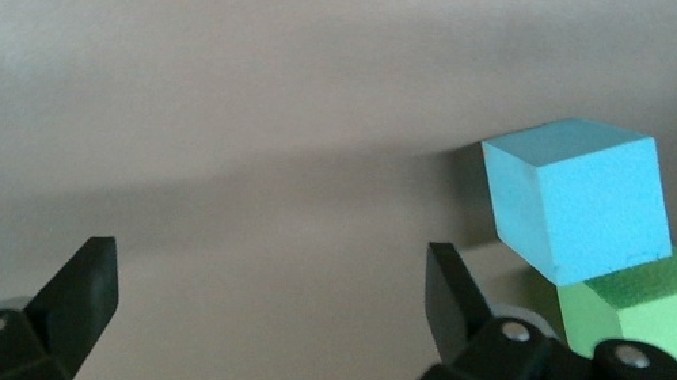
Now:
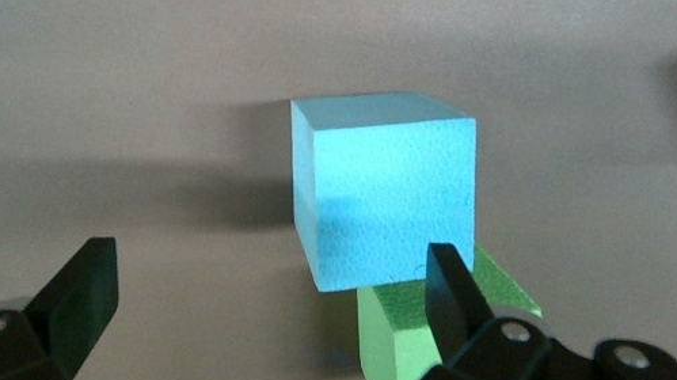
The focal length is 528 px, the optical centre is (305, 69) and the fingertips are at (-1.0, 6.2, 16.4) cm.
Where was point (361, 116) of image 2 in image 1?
[555, 146]
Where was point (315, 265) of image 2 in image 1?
[548, 266]
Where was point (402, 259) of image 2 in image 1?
[615, 254]
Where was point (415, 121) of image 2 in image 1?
[606, 145]
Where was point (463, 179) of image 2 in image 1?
[652, 185]
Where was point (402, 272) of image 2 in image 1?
[617, 263]
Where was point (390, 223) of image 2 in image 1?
[602, 226]
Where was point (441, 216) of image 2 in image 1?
[640, 216]
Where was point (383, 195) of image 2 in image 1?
[593, 206]
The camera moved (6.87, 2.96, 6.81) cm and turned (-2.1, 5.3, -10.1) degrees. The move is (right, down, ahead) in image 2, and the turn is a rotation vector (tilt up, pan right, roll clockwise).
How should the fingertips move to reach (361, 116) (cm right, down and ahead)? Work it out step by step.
In image 1: (555, 146)
Lens distortion: small
With the camera's turn undone = (555, 146) rotated by (2.1, -5.3, 10.1) degrees = (482, 161)
Parallax in x = 482 - 361 = 121 px
Pixels from centre = 482 - 305 = 177 px
Depth = (focal length · move right - pixels from centre · move ahead) / parallax = (528 · 6.87 - 177 · 6.81) / 121 = (3627.36 - 1205.37) / 121 = 2421.99 / 121 = 20.0 cm
Right of the camera = (x - centre x) · depth / focal length = (361 - 305) · 20.0 / 528 = 2.1 cm
Down from the camera = (y - centre y) · depth / focal length = (116 - 69) · 20.0 / 528 = 1.8 cm
From the fingertips = (right, down, depth) - fingertips = (2.1, 1.8, 20.0) - (-1.0, 6.2, 16.4) = (3.1, -4.4, 3.6) cm
Would closing now pinch that exact spot? no
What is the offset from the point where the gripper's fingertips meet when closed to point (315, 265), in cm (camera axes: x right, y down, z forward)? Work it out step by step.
In image 1: (548, 266)
Lens distortion: small
With the camera's turn undone = (548, 266) rotated by (2.1, -5.3, 10.1) degrees = (454, 271)
Parallax in x = 454 - 315 = 139 px
Pixels from centre = 454 - 305 = 149 px
Depth = (focal length · move right - pixels from centre · move ahead) / parallax = (528 · 6.87 - 149 · 6.81) / 139 = (3627.36 - 1014.69) / 139 = 2612.67 / 139 = 18.8 cm
Right of the camera = (x - centre x) · depth / focal length = (315 - 305) · 18.8 / 528 = 0.4 cm
Down from the camera = (y - centre y) · depth / focal length = (265 - 69) · 18.8 / 528 = 7.0 cm
From the fingertips = (right, down, depth) - fingertips = (0.4, 7.0, 18.8) - (-1.0, 6.2, 16.4) = (1.4, 0.8, 2.4) cm
Would closing now pinch that exact spot? no
